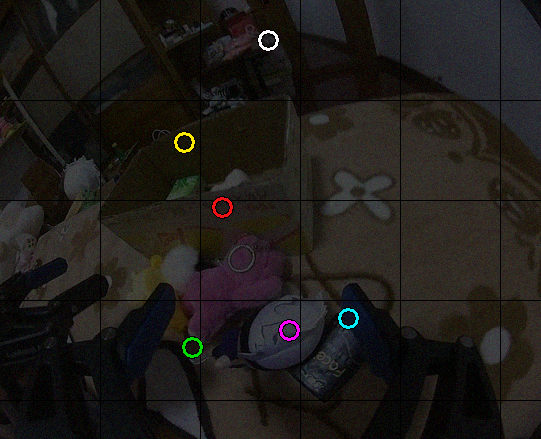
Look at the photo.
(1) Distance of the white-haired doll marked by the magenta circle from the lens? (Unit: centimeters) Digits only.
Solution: 12.9
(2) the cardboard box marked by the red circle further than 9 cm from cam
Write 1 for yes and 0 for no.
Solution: 1
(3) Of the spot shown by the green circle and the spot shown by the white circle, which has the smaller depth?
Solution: spot shown by the green circle
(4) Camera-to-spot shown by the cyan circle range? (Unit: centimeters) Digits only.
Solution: 9.8
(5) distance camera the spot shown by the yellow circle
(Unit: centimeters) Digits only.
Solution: 29.5
